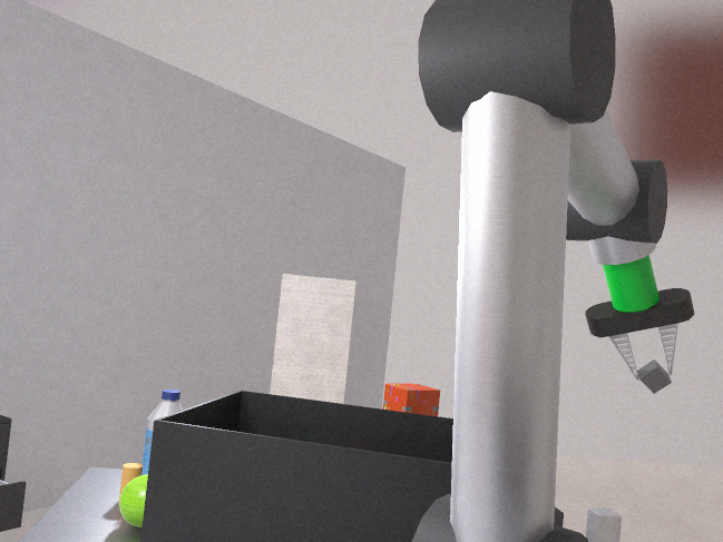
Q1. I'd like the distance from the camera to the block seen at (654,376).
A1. 0.892 m

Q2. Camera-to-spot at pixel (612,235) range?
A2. 0.807 m

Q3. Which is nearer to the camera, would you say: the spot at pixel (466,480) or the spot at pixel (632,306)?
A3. The spot at pixel (466,480)

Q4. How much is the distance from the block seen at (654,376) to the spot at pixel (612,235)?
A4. 0.224 m

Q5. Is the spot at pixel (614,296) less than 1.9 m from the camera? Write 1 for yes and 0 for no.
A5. 1

